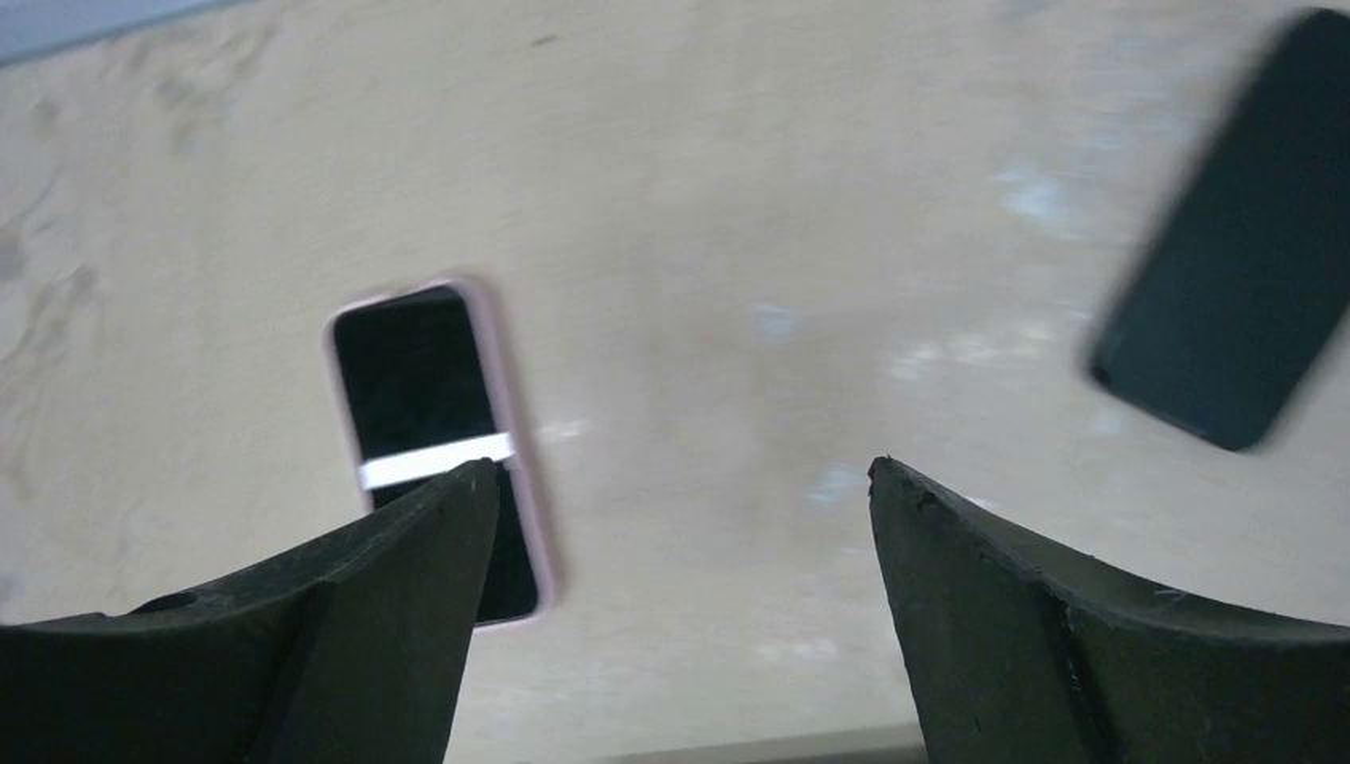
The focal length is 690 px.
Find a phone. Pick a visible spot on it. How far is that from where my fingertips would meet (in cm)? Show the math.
Where the fingertips would meet: at (678, 514), depth ≈ 14.8 cm
Phone: at (429, 397), depth ≈ 29.8 cm
Ahead = object depth - fingertip depth = 29.8 - 14.8 = 15.0 cm
Right of the fingertips ≈ -11.0 cm
Down from the fingertips ≈ -2.4 cm
Straight-line distance = sqrt(ahead^2 + right^2 + down^2) = sqrt(15.0^2 + (-11.0)^2 + (-2.4)^2) = 18.8 cm
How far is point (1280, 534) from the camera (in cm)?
26.1
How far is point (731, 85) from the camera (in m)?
0.276
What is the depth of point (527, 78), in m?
0.288
